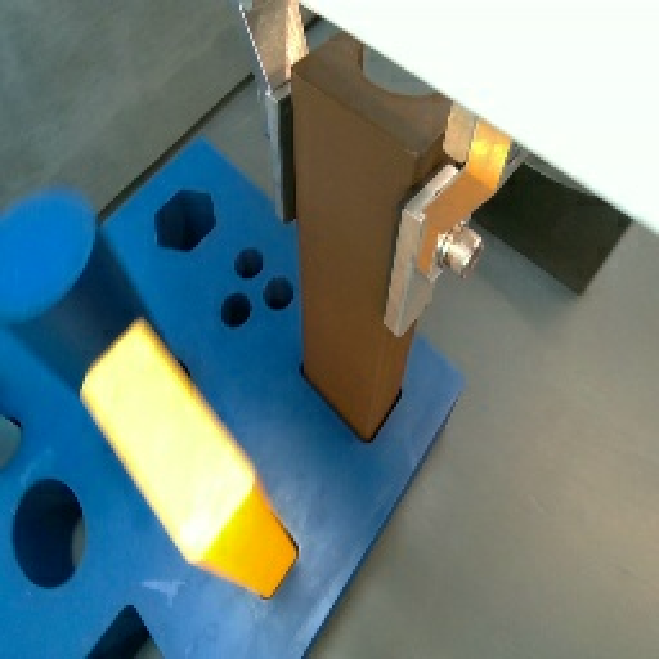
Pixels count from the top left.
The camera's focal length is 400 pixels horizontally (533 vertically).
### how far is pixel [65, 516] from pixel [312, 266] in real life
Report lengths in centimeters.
About 19.2 centimeters, straight-line.

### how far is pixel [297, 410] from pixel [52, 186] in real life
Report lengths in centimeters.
About 25.0 centimeters, straight-line.

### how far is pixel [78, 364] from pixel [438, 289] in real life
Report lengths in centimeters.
About 23.5 centimeters, straight-line.

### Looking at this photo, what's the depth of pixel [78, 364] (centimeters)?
That's 14.7 centimeters.

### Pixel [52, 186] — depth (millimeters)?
It's roughly 313 millimeters from the lens.

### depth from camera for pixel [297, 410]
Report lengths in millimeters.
216 millimeters, roughly.

